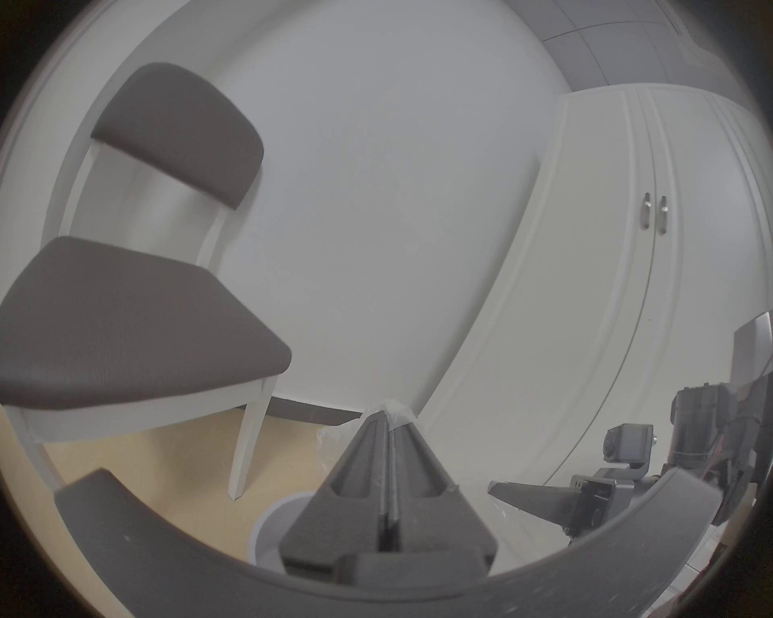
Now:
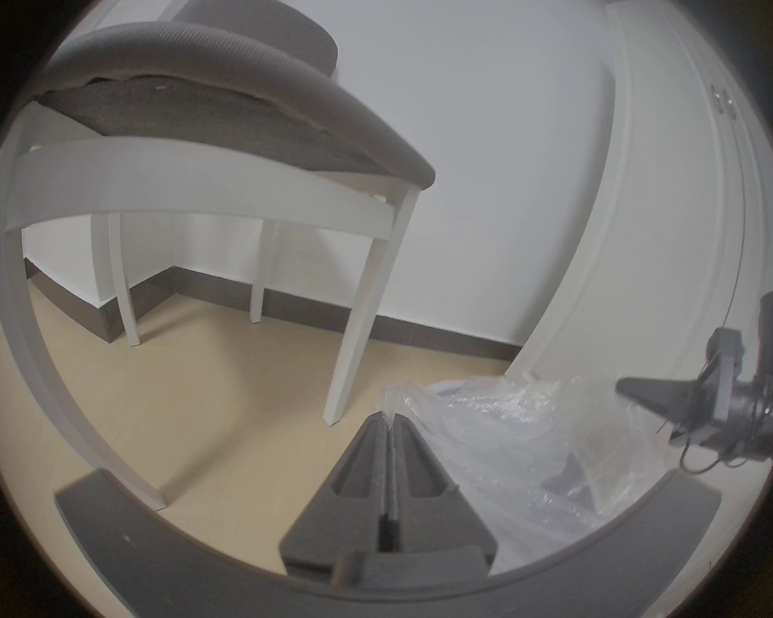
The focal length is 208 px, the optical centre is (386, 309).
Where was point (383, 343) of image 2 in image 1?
[287, 421]
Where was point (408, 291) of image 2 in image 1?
[309, 379]
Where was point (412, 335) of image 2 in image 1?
[313, 414]
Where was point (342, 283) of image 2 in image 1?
hidden
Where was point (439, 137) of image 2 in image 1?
[345, 251]
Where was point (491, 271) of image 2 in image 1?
[387, 363]
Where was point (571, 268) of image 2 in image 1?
[447, 374]
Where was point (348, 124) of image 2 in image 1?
[209, 379]
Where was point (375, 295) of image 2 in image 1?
[255, 425]
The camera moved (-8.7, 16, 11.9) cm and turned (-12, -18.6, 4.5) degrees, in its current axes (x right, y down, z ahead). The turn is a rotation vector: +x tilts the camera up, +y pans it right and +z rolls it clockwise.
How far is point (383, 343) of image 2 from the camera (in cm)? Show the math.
Same point in image 1: (287, 421)
Lens distortion: too large to triangulate
Depth ≈ 68.2 cm
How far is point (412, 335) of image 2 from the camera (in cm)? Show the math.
Same point in image 1: (313, 414)
Lens distortion: too large to triangulate
Depth ≈ 72.8 cm
